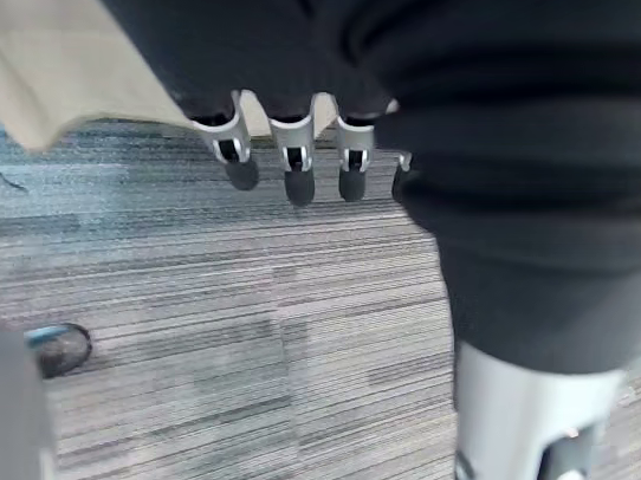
Q1. How much distance separates the camera from the surface at 555,26?
A1. The camera is 4.1 cm from the surface at 555,26.

Q2. Estimate the distance that separates the surface at 190,17 and the surface at 615,382.
A2. ~9.9 cm

Q3. how far away is the surface at 36,183 from the camera in this shot
A3. The depth is 48.7 cm.

